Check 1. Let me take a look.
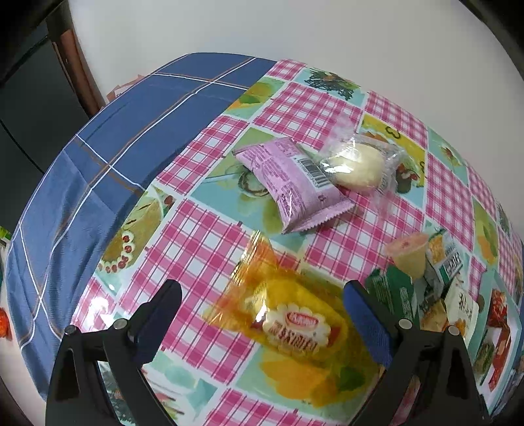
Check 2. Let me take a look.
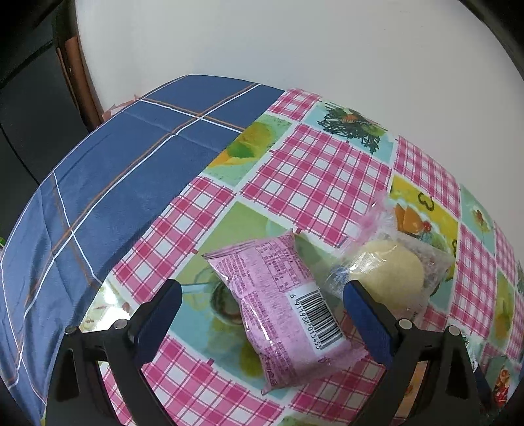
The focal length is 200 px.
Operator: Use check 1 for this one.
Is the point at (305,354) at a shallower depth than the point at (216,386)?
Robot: yes
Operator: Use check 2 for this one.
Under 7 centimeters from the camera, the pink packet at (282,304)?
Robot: no
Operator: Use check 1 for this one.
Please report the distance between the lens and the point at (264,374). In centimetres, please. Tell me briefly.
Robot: Close to 12.8 centimeters.
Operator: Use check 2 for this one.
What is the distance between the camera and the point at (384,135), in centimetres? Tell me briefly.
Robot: Estimated at 21.2 centimeters.
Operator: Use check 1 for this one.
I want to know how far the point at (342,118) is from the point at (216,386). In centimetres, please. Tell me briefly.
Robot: About 33.6 centimeters apart.
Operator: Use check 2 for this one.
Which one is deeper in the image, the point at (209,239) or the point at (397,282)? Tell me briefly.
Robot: The point at (209,239), by depth.
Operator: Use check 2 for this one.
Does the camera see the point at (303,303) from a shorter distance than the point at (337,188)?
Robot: yes
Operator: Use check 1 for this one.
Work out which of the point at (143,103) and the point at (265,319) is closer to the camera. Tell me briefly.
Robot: The point at (265,319) is in front.
